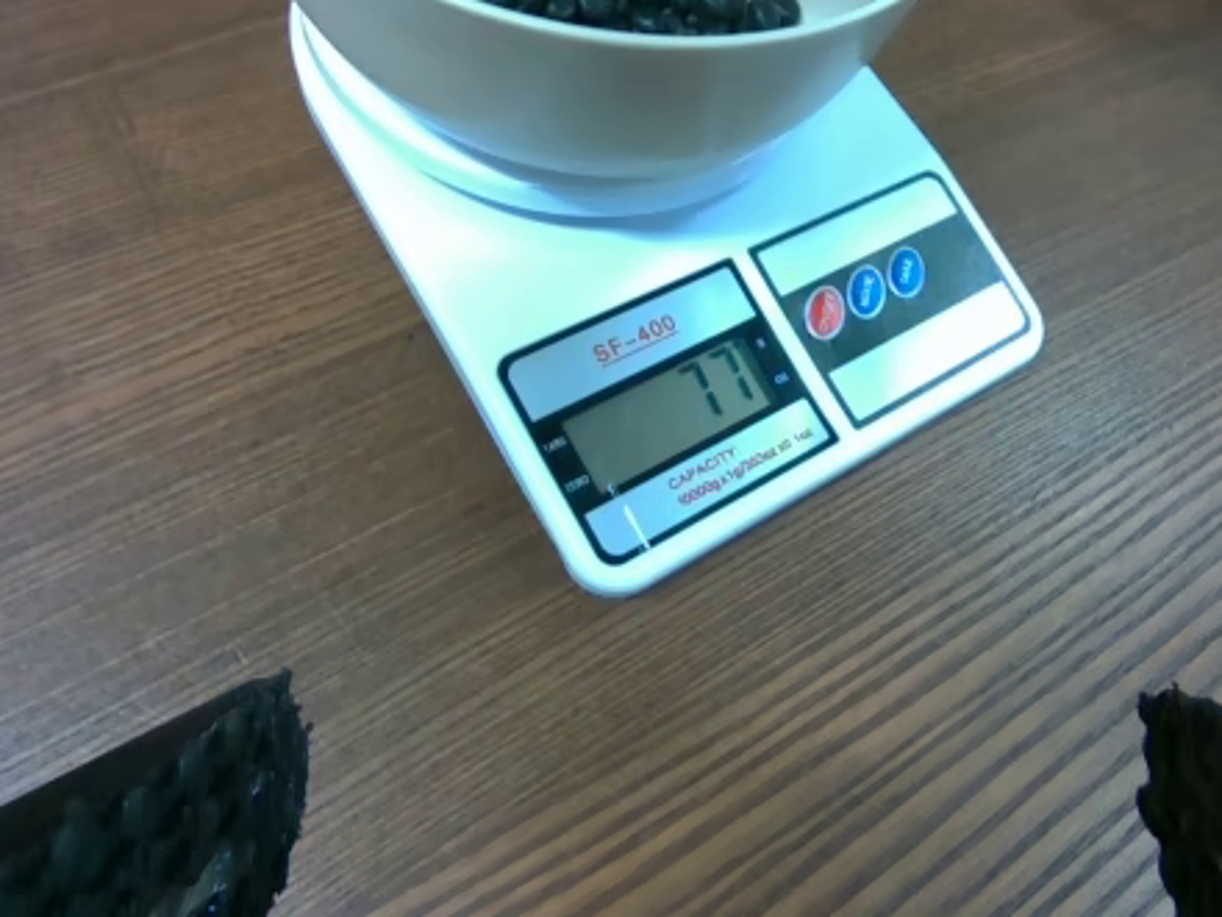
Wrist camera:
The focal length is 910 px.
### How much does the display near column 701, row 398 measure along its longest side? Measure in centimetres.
5.0 cm

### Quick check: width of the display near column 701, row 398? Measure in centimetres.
2.0 cm

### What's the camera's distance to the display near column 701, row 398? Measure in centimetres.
22.3 cm

